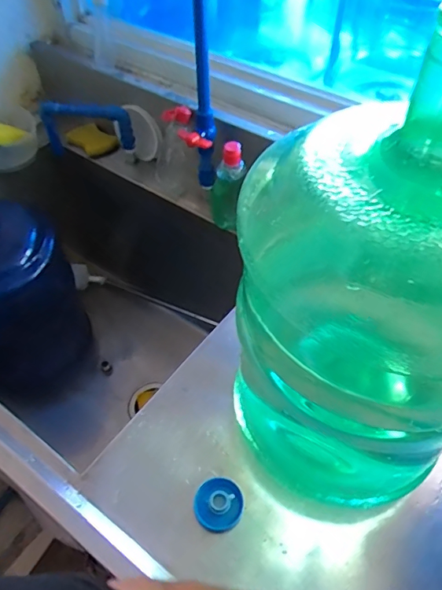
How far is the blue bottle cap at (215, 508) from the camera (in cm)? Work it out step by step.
Endpoints: (218, 476), (218, 533)
Actual span: about 6.6 cm
Span in the image = 533 - 476 = 57 px
Focal length: about 450 px
Depth = focal length * actual span / span in the image = 450 * 6.6 / 57 = 52.1 cm
